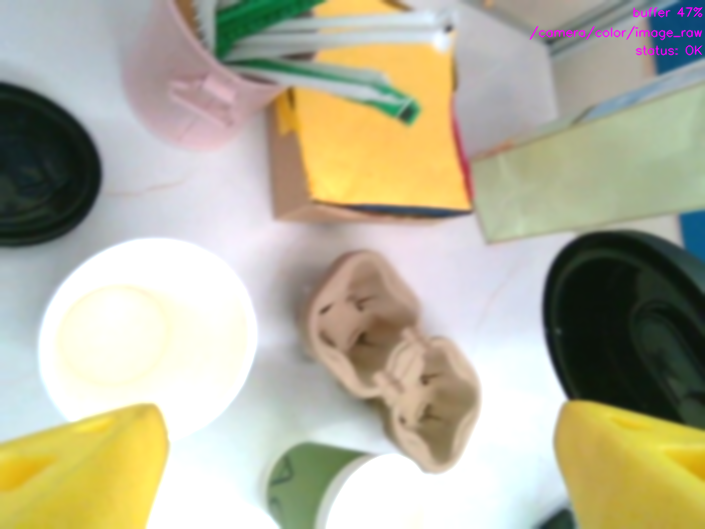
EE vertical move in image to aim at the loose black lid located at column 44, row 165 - Up
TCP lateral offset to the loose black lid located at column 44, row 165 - 18.6 cm to the left
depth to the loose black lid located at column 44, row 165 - 25.5 cm
